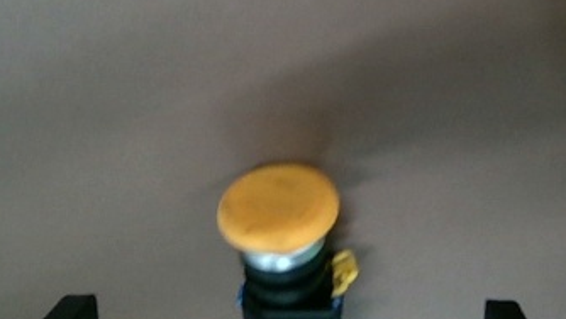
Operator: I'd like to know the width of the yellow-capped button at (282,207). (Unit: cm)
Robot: About 3.7 cm across.
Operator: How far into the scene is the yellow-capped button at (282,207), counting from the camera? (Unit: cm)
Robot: The depth is 20.4 cm.
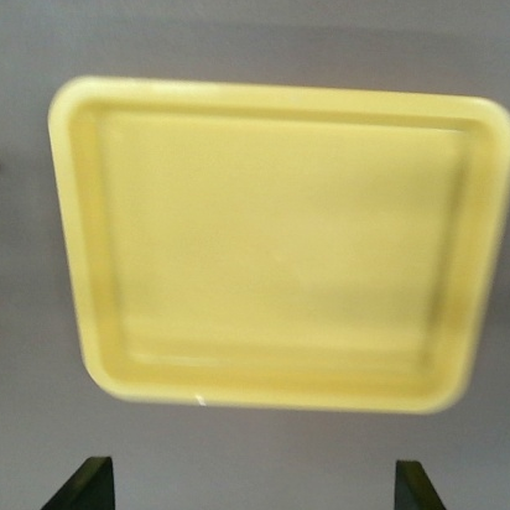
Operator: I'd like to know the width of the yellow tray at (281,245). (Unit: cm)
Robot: About 33.7 cm across.
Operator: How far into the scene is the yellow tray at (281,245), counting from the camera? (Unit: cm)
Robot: The depth is 39.9 cm.
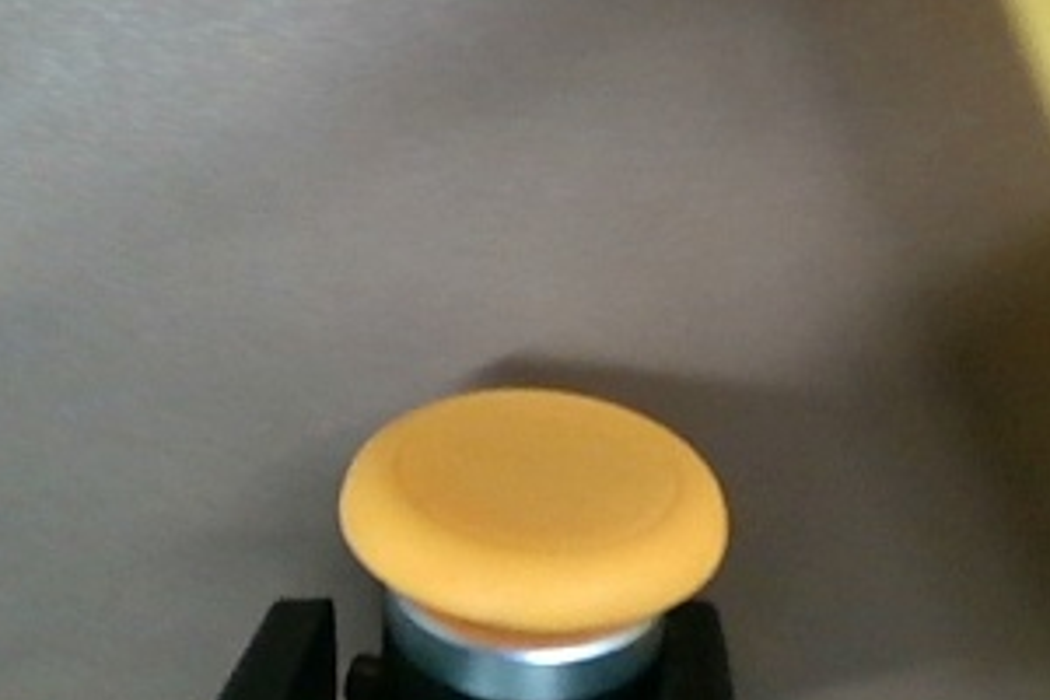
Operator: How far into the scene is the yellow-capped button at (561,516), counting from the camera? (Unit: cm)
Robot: The depth is 13.1 cm.
